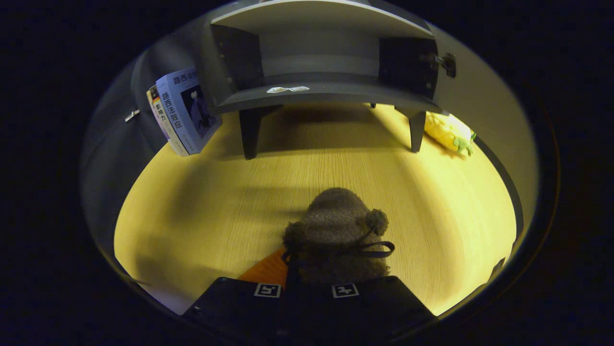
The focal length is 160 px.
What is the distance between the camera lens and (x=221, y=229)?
0.175 meters

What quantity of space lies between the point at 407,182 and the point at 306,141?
0.645 feet

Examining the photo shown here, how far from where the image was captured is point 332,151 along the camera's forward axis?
0.866 feet

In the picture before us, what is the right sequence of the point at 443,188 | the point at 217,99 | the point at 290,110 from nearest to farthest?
the point at 217,99 → the point at 443,188 → the point at 290,110

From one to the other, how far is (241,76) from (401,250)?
0.404 m

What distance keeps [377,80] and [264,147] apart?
290 mm

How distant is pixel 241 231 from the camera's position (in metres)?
0.175

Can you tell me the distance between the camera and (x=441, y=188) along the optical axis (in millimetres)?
204

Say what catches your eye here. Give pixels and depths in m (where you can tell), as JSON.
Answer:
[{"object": "table", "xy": [201, 211], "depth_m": 0.193}, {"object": "fuzzy brown shoe", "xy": [338, 235]}, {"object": "open shoe cabinet", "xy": [316, 62], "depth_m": 0.311}]

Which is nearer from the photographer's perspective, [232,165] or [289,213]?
[289,213]

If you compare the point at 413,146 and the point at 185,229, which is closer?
the point at 185,229

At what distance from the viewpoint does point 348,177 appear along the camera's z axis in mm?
226

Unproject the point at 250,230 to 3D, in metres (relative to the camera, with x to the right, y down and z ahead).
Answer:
(-0.076, 0.073, 0.177)

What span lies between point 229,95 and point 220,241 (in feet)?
0.793

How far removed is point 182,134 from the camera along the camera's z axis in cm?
24.4

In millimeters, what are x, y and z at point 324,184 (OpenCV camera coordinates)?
(19, 9, 219)

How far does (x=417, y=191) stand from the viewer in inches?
8.03

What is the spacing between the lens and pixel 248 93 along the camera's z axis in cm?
18.6
